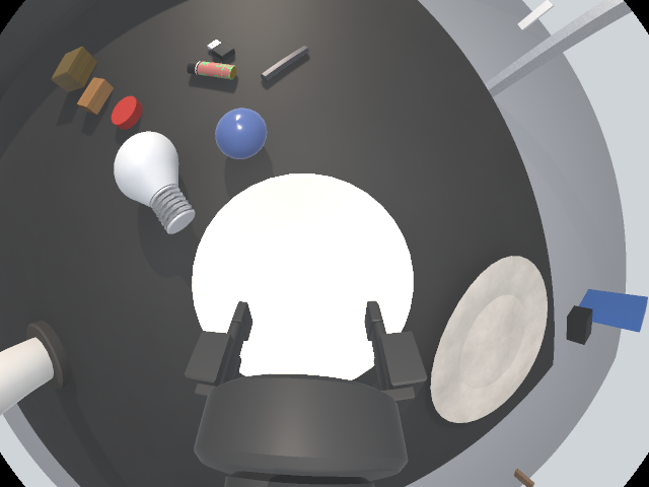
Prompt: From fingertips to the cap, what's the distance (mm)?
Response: 243mm

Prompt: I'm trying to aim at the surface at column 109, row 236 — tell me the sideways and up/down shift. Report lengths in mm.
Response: left by 190mm / up by 33mm

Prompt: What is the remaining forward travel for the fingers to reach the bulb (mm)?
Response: 33mm

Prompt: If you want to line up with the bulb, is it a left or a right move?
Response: left

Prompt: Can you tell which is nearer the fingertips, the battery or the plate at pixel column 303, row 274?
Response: the plate

